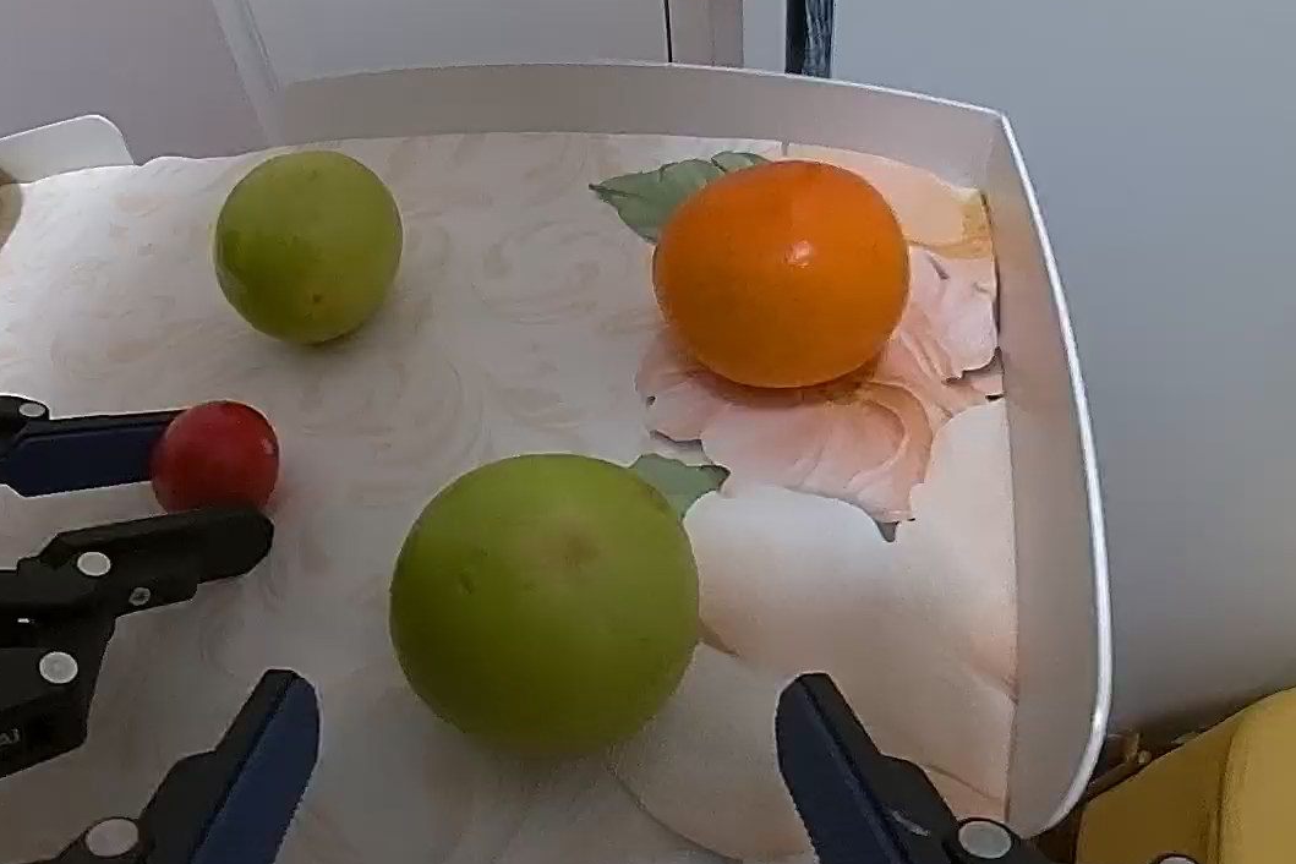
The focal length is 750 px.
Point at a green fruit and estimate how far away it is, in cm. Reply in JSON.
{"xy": [542, 586], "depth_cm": 10.2}
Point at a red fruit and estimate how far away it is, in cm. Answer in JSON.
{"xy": [217, 454], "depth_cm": 15.3}
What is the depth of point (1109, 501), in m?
0.394
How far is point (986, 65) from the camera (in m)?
0.222
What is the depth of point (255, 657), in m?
0.152
